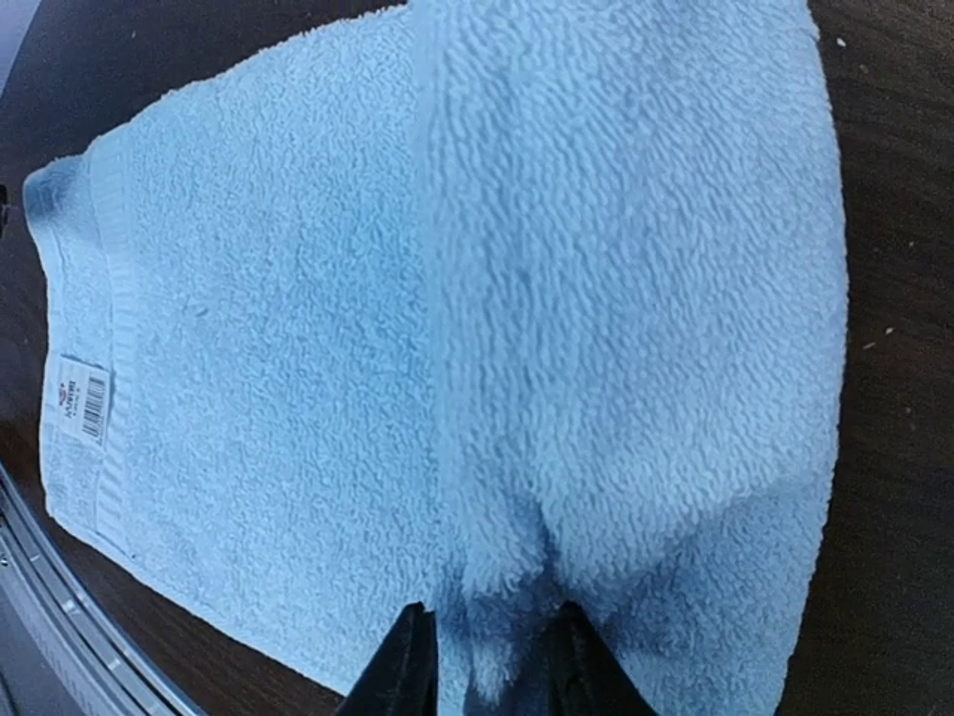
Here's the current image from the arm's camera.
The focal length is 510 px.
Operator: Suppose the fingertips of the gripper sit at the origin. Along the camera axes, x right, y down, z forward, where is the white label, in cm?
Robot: (-16.0, -4.2, 6.4)
